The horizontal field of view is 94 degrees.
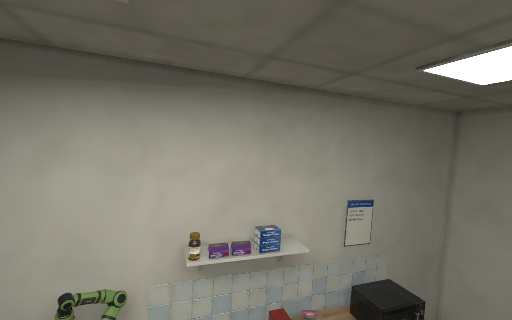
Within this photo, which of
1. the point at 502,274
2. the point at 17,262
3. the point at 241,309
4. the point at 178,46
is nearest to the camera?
the point at 178,46

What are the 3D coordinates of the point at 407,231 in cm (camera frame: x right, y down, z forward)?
(160.5, 75.8, 254.0)

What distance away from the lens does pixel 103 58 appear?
4.848ft

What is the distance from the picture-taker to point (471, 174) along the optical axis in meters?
2.532

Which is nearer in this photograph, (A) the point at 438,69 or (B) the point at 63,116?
(A) the point at 438,69

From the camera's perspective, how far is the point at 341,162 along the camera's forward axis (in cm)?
217.1

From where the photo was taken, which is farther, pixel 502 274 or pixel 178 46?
pixel 502 274

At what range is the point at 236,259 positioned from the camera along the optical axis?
5.327 feet

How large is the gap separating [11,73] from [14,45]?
0.155 meters

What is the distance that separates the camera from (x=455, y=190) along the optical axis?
2.666 m

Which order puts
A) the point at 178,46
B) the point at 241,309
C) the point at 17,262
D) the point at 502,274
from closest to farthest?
the point at 178,46
the point at 17,262
the point at 241,309
the point at 502,274

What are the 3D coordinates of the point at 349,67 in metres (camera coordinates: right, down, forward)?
(0.567, -0.561, 1.455)

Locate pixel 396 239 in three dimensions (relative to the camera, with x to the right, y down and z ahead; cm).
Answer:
(146.0, 82.6, 249.1)

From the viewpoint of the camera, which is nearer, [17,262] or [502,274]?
[17,262]

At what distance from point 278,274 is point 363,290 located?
78.3 cm

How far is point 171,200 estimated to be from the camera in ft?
5.514

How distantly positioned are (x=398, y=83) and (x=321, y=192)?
1.028 m

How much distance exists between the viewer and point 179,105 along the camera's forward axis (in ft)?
5.420

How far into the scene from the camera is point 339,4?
2.736 feet

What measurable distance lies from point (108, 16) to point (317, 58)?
102.0 cm

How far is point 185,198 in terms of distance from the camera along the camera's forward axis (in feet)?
5.620

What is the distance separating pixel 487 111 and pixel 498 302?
185.9 centimetres

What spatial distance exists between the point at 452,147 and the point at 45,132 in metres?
3.675
